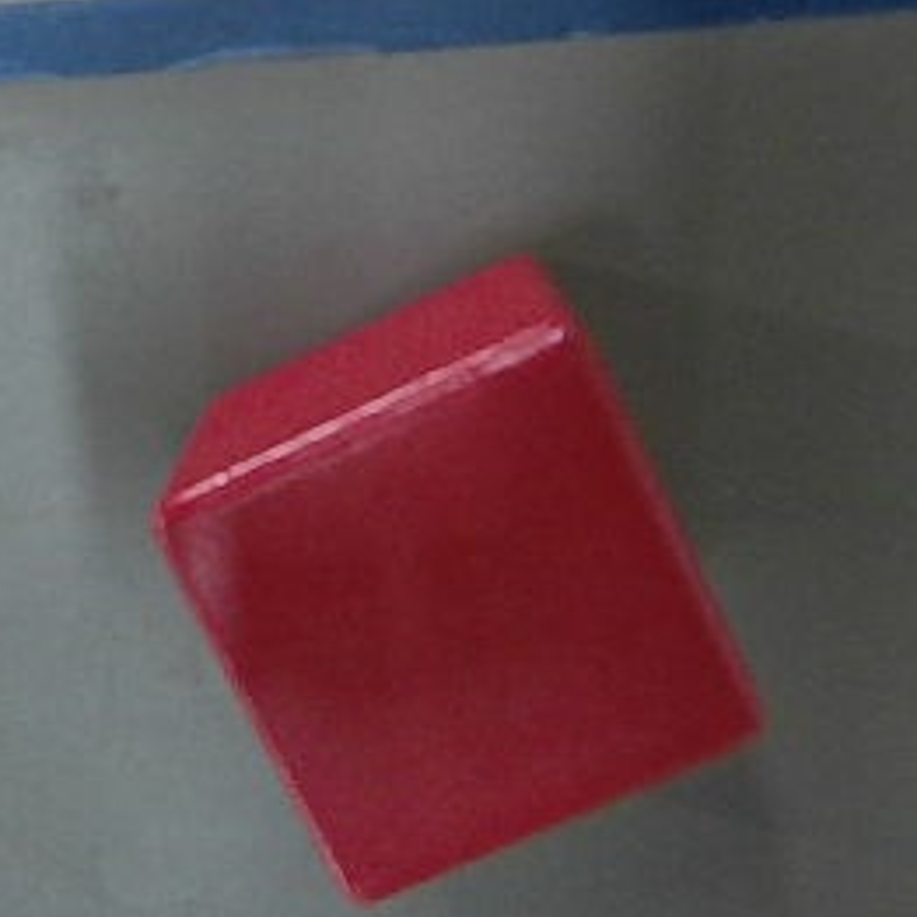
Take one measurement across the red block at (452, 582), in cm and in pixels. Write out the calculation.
Physical size ~ 4.8 cm
Edges: (237, 684), (655, 487)
Size in pixels = sqrt((655 - 237)**2 + (684 - 487)**2) = 462 px
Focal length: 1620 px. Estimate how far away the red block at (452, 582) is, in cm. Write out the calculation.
Distance from the camera = focal length * physical size / size in pixels = 1620 * 4.8 / 462 = 16.8 cm
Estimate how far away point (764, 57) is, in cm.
20.3
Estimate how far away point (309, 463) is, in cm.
16.5
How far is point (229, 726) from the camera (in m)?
0.222
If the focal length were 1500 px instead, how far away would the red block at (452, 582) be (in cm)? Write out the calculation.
Distance from the camera = focal length * physical size / size in pixels = 1500 * 4.8 / 462 = 15.6 cm
